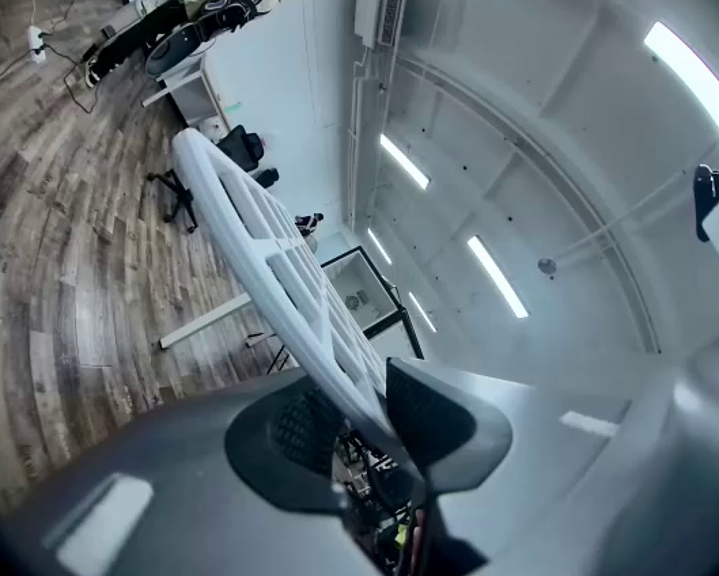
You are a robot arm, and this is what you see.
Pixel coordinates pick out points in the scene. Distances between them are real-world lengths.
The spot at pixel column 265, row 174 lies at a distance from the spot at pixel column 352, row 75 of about 231.0 centimetres.
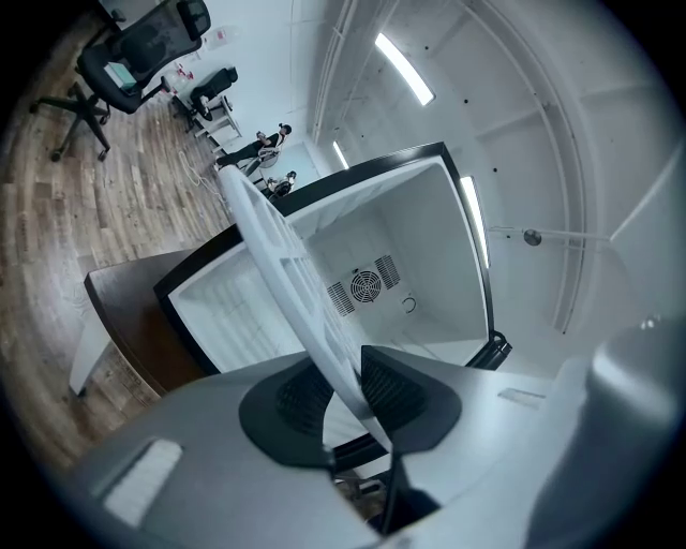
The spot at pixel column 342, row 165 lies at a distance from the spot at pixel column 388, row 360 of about 491.9 centimetres.
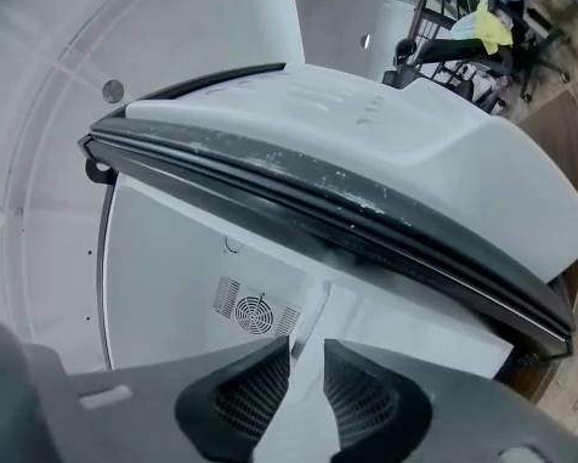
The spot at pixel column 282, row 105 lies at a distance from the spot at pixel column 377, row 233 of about 16.1 centimetres.
